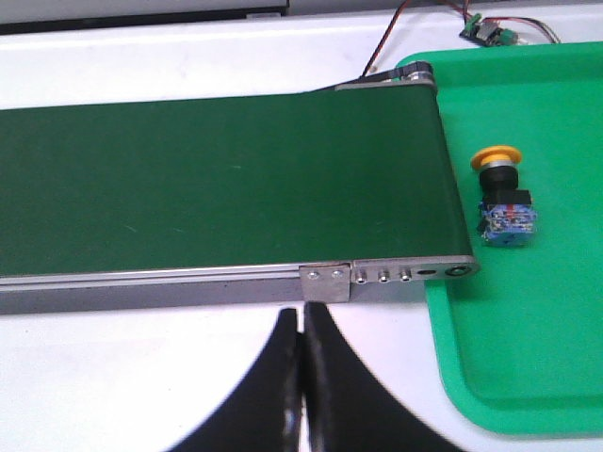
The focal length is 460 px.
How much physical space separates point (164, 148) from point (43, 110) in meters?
0.110

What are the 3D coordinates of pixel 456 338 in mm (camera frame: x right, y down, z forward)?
(98, 79, 299)

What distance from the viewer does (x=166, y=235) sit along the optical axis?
307 mm

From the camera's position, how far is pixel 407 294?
346mm

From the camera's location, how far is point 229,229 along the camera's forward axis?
307 mm

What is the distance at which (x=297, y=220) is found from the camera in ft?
1.009

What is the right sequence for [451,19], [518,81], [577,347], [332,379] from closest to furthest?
1. [332,379]
2. [577,347]
3. [518,81]
4. [451,19]

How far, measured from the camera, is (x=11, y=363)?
1.095 feet

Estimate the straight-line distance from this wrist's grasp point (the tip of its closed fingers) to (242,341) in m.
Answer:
0.233

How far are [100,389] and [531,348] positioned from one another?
0.982 feet

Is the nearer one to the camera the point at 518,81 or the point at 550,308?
the point at 550,308

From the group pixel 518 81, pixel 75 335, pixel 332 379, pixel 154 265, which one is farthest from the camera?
pixel 518 81

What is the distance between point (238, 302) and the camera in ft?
1.155

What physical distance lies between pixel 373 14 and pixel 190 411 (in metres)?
0.426

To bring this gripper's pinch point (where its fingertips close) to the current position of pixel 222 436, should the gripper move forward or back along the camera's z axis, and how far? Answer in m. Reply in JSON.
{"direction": "back", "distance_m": 0.053}

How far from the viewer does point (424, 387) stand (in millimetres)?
313

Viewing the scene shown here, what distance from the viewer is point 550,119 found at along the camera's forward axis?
0.418 m

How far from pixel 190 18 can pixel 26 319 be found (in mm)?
350

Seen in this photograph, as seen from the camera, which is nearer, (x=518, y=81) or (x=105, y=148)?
(x=105, y=148)

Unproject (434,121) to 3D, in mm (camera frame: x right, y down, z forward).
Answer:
(97, -71, 344)

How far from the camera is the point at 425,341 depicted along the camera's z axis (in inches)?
12.94

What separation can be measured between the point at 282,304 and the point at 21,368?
0.625ft

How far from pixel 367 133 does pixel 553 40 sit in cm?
25.7

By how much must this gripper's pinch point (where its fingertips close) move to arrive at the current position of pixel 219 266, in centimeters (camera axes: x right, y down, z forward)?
(-5.6, 0.0, 17.8)

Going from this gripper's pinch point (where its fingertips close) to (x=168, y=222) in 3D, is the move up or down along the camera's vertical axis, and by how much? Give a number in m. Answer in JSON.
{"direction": "up", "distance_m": 0.028}

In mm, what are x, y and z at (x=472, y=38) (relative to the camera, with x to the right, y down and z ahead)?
(168, -179, 467)

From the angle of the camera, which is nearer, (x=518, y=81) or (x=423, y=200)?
(x=423, y=200)
